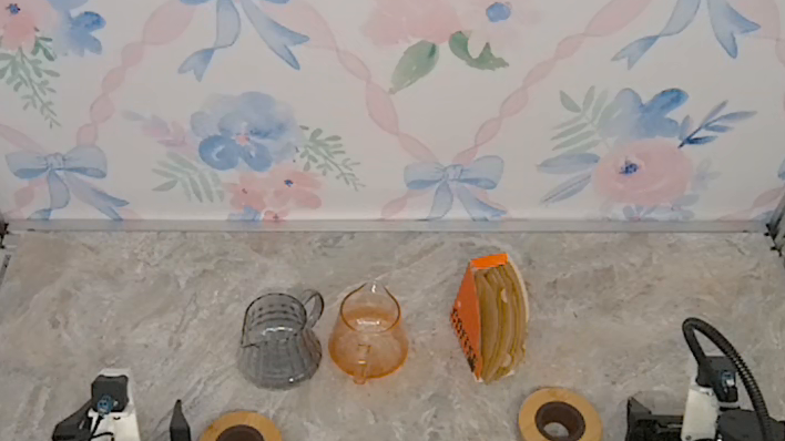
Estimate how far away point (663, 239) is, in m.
1.239
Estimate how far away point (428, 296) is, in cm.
116.8
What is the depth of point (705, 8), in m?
1.025
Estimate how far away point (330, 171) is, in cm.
121.7
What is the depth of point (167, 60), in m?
1.072
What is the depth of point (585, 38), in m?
1.058
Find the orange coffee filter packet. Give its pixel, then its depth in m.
(490, 307), 1.050 m
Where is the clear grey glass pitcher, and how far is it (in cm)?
(278, 347), 100.5 cm
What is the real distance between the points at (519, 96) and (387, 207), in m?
0.262
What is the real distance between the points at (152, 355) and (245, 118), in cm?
35.0
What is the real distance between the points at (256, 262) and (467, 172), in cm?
33.7
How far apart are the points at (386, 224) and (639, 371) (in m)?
0.436
